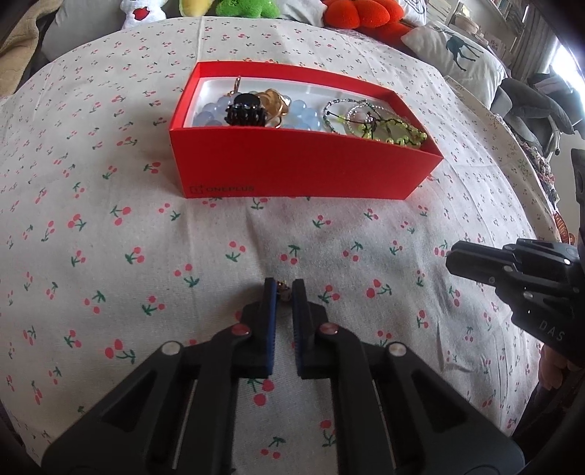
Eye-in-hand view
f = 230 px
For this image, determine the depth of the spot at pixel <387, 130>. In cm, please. Roughly 15.6 cm from the viewpoint.
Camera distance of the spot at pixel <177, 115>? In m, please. Estimated at 0.095 m.
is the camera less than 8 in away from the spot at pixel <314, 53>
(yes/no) no
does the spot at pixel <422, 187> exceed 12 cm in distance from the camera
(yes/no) yes
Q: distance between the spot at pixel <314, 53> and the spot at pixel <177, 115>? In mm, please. Straight line: 310 mm.
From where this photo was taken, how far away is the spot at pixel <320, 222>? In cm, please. Estimated at 14.2 cm.
